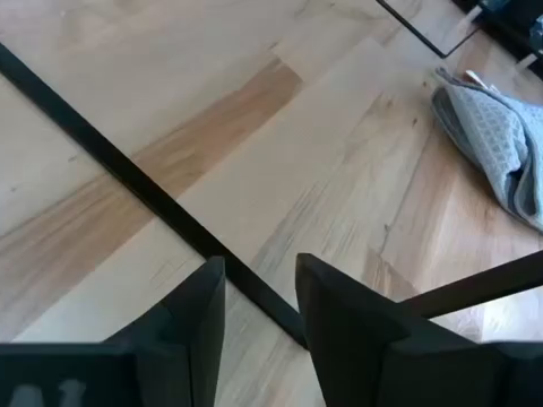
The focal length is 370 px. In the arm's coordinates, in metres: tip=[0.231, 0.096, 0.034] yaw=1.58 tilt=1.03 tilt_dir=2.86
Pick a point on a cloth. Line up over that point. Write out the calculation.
Cloth: pixel (509, 135)
Where the gripper would land: (203, 315)
Offset right in the image ≈ 0.232 m
Offset up in the image ≈ 0.160 m
Image right, in the arm's axes = (cos(yaw), sin(yaw)) = (cos(1.58), sin(1.58)) = (-0.009, 1.000)
Image up, in the arm's axes = (-sin(yaw), cos(yaw)) = (-1.000, -0.009)
Move = offset right × image right + offset up × image up = 0.232 × (-0.009, 1.000) + 0.160 × (-1.000, -0.009) = (-0.162, 0.231) m
Target = tip + move = (0.231, 0.096) + (-0.162, 0.231) = (0.069, 0.327) m
Length of the move = √((-0.162)² + 0.231²) = 0.282 m
Lined up before the move (within 0.02 m)? 0.282 ≥ 0.02, so no
